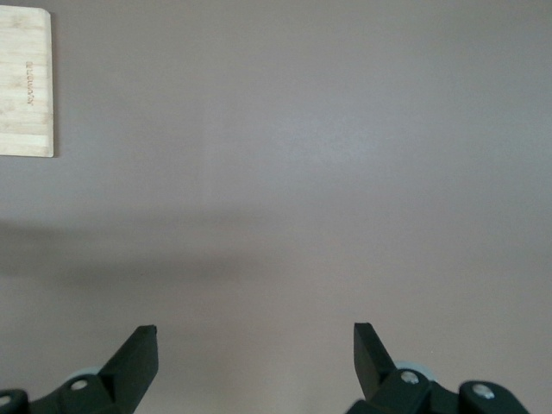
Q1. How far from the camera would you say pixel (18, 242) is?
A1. Roughly 0.594 m.

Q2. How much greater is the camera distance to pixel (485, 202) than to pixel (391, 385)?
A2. Roughly 0.497 m.

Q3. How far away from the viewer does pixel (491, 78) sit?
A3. Roughly 0.577 m.

